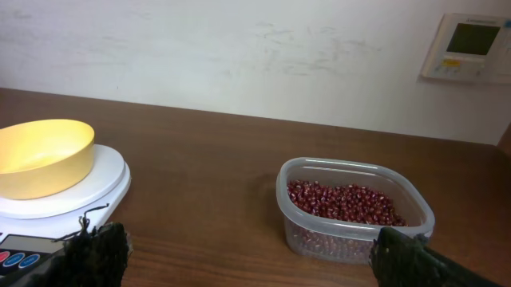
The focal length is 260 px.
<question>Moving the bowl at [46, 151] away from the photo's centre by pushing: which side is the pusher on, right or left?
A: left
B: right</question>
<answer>B</answer>
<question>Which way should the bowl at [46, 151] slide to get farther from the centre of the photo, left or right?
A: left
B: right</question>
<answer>A</answer>
